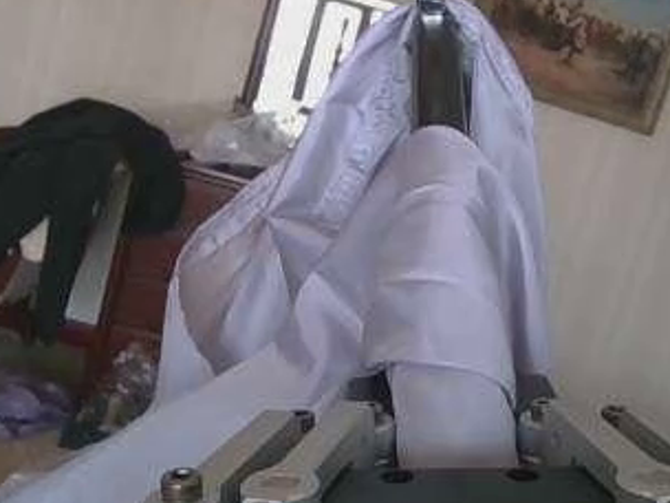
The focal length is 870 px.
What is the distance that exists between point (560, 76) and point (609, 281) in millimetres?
840

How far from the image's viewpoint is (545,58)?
321.2cm

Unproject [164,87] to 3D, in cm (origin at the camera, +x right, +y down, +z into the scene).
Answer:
(-64.0, -62.3, 329.2)

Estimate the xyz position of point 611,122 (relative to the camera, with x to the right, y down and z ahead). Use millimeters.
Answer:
(1068, -498, 3256)

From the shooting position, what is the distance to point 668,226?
3.349 metres

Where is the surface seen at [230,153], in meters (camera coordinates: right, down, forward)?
(-0.343, -0.329, 2.903)

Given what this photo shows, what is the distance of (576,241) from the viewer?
132.89 inches

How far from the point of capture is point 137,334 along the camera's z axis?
2994mm

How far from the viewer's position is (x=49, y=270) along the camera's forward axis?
2575 millimetres

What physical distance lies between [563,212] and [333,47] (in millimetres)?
1095

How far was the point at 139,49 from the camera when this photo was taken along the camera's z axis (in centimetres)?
326.6

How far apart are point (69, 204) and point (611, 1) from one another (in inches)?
81.55

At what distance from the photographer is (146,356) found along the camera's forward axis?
2923mm

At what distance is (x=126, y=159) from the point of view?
8.850 feet

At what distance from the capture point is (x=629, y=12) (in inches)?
124.68
